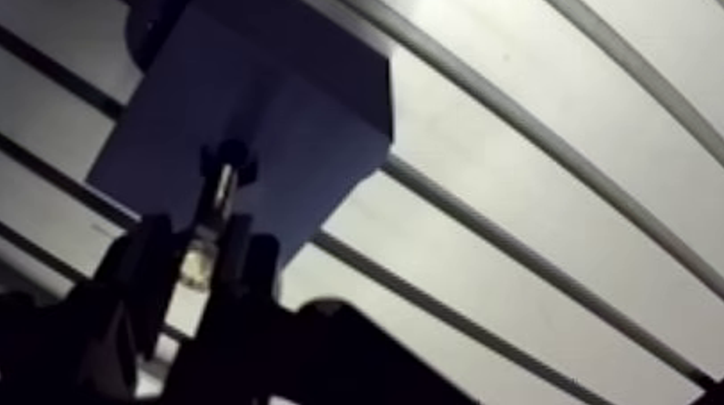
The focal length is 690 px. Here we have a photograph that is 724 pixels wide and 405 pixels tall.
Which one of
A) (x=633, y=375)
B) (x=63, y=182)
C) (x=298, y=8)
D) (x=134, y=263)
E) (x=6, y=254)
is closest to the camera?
(x=134, y=263)

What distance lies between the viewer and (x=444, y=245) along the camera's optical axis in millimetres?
314

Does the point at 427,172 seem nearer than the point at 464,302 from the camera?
Yes

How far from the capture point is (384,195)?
11.82 inches

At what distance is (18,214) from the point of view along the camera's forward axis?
12.25 inches

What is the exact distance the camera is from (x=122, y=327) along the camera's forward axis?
13.0cm

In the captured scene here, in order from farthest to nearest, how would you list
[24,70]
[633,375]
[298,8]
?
[633,375] > [24,70] > [298,8]

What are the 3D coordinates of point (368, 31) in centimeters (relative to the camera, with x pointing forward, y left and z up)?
(26.0, -0.3, 6.6)

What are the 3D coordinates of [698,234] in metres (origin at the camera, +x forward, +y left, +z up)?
(0.309, -0.166, -0.017)

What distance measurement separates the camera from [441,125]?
28.2 centimetres

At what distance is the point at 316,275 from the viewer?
0.325 m

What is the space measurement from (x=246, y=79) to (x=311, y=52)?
0.095 feet

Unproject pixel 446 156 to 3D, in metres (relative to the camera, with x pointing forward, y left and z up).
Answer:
(0.289, -0.036, 0.020)

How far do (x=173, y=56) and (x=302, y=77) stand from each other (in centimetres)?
3.9

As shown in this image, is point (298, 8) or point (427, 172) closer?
point (298, 8)

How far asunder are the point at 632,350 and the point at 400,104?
0.643 ft

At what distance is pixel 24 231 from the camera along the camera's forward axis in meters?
0.316

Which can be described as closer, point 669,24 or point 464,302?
point 669,24

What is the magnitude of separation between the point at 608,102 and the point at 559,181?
0.138 ft

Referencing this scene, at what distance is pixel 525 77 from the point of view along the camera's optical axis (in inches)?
10.58

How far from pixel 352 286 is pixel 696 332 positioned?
195 millimetres

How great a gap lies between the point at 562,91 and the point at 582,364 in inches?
6.43

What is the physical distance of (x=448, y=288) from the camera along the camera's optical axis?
32.7cm
